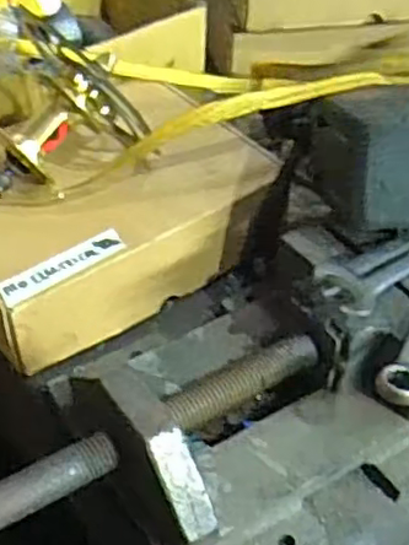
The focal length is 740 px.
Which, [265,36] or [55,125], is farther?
[265,36]

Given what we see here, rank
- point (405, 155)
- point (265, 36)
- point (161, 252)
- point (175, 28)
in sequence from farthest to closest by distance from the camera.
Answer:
1. point (265, 36)
2. point (175, 28)
3. point (161, 252)
4. point (405, 155)

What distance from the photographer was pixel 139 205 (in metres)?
0.59

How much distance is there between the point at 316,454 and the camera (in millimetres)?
473

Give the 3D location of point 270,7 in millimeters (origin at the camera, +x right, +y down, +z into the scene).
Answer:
(63, -260, 778)

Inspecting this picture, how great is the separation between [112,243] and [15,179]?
10.2 cm

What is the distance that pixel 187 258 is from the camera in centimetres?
59.5

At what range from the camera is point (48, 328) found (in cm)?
53.3

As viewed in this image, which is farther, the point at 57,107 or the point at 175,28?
the point at 175,28

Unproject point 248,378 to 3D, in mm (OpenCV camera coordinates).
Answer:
(28, 69, 477)

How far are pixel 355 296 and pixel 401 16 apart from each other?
17.75 inches

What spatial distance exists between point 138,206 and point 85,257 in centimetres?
6.6

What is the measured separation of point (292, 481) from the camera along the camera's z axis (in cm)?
45.8

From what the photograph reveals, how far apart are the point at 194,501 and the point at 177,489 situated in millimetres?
13

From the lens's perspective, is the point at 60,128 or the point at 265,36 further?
the point at 265,36

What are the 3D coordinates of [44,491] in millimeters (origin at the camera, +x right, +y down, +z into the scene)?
(-92, 126, 412)

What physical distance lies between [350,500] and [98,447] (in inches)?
6.93

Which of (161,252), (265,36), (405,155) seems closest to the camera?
(405,155)

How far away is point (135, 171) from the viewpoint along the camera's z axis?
63.0cm

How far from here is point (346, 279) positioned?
19.00 inches

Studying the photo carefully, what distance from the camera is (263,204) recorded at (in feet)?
2.03

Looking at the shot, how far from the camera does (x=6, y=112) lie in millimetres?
669

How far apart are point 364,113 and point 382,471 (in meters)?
0.23
